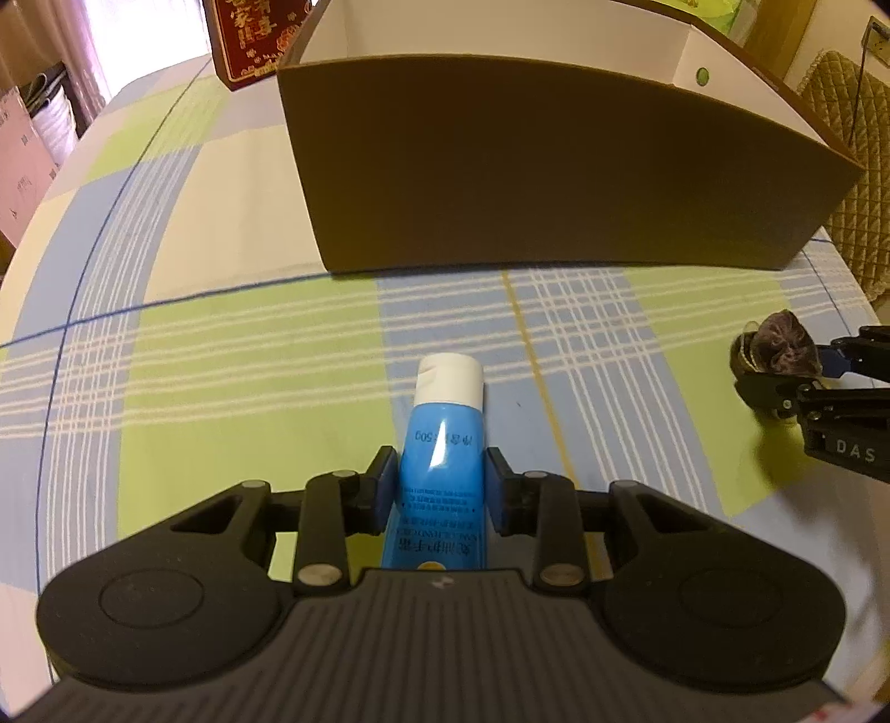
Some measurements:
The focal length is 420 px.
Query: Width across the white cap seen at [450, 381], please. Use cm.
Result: about 2.5 cm
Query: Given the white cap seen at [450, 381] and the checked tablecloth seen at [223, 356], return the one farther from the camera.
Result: the checked tablecloth
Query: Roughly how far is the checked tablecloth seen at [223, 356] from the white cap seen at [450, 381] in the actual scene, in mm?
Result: about 121 mm
